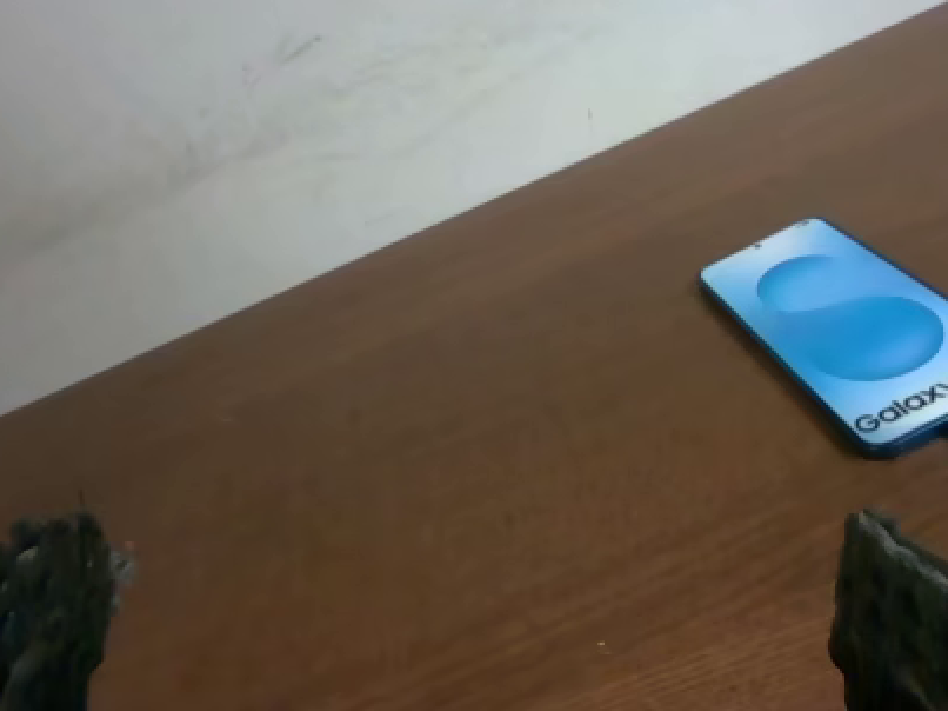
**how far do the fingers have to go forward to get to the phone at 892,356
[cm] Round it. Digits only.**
20

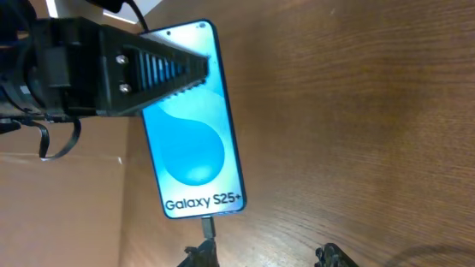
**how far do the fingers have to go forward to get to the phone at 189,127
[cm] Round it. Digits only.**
13

